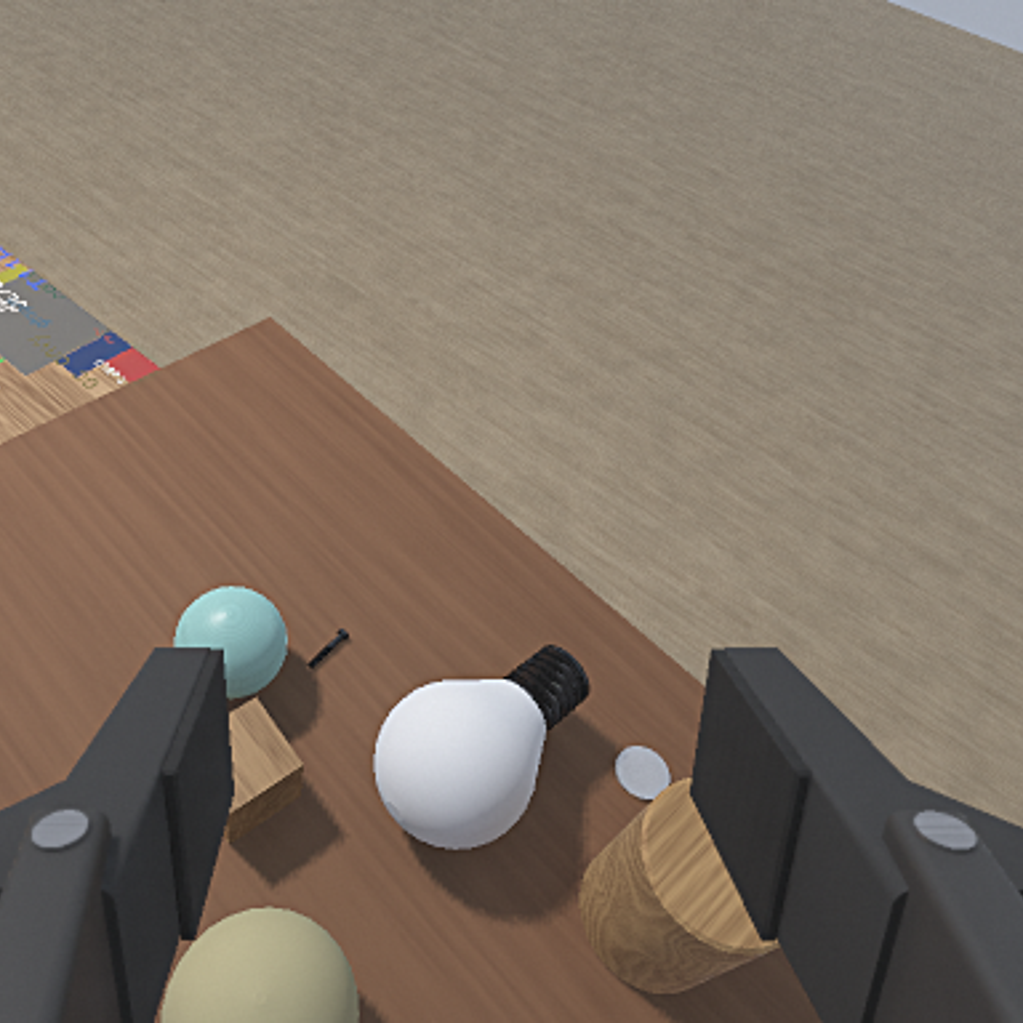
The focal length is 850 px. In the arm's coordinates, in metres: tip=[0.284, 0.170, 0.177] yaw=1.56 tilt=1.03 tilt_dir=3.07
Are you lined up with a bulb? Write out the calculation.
Bulb: pixel (472, 749)
Going straight down, the gripper lands at: (347, 996)
Offset right in the picture ≈ 0.033 m
Offset up in the picture ≈ 0.063 m
Picture right, in the arm's axes = (cos(yaw), sin(yaw)) = (cos(1.56), sin(1.56)) = (0.011, 1.000)
Picture up, in the arm's axes = (-sin(yaw), cos(yaw)) = (-1.000, 0.011)
Move = offset right × picture right + offset up × picture up = 0.033 × (0.011, 1.000) + 0.063 × (-1.000, 0.011) = (-0.063, 0.034) m
Target = tip + move = (0.284, 0.170) + (-0.063, 0.034) = (0.221, 0.204) m
Distance to move = √((-0.063)² + 0.034²) = 0.072 m
Lined up (within 0.02 m)? 0.072 ≥ 0.02, so no
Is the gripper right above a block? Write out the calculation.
Block: pixel (259, 771)
Going straight down, the gripper lands at: (347, 996)
Offset right in the picture ≈ -0.035 m
Offset up in the picture ≈ 0.063 m
Picture right, in the arm's axes = (cos(yaw), sin(yaw)) = (cos(1.56), sin(1.56)) = (0.011, 1.000)
Picture up, in the arm's axes = (-sin(yaw), cos(yaw)) = (-1.000, 0.011)
Move = offset right × picture right + offset up × picture up = -0.035 × (0.011, 1.000) + 0.063 × (-1.000, 0.011) = (-0.063, -0.034) m
Target = tip + move = (0.284, 0.170) + (-0.063, -0.034) = (0.221, 0.136) m
Distance to move = √((-0.063)² + (-0.034)²) = 0.072 m
Lined up (within 0.02 m)? 0.072 ≥ 0.02, so no
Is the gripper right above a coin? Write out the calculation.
Coin: pixel (640, 773)
Going straight down, the gripper lands at: (347, 996)
Offset right in the picture ≈ 0.112 m
Offset up in the picture ≈ 0.080 m
Picture right, in the arm's axes = (cos(yaw), sin(yaw)) = (cos(1.56), sin(1.56)) = (0.011, 1.000)
Picture up, in the arm's axes = (-sin(yaw), cos(yaw)) = (-1.000, 0.011)
Move = offset right × picture right + offset up × picture up = 0.112 × (0.011, 1.000) + 0.080 × (-1.000, 0.011) = (-0.079, 0.113) m
Target = tip + move = (0.284, 0.170) + (-0.079, 0.113) = (0.205, 0.283) m
Distance to move = √((-0.079)² + 0.113²) = 0.138 m
Lined up (within 0.02 m)? 0.138 ≥ 0.02, so no
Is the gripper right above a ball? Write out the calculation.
Ball: pixel (262, 973)
Going straight down, the gripper lands at: (347, 996)
Offset right in the picture ≈ -0.027 m
Offset up in the picture ≈ -0.003 m
Picture right, in the arm's axes = (cos(yaw), sin(yaw)) = (cos(1.56), sin(1.56)) = (0.011, 1.000)
Picture up, in the arm's axes = (-sin(yaw), cos(yaw)) = (-1.000, 0.011)
Move = offset right × picture right + offset up × picture up = -0.027 × (0.011, 1.000) + (-0.003) × (-1.000, 0.011) = (0.003, -0.027) m
Target = tip + move = (0.284, 0.170) + (0.003, -0.027) = (0.287, 0.143) m
Distance to move = √(0.003² + (-0.027)²) = 0.027 m
Lined up (within 0.02 m)? 0.027 ≥ 0.02, so no
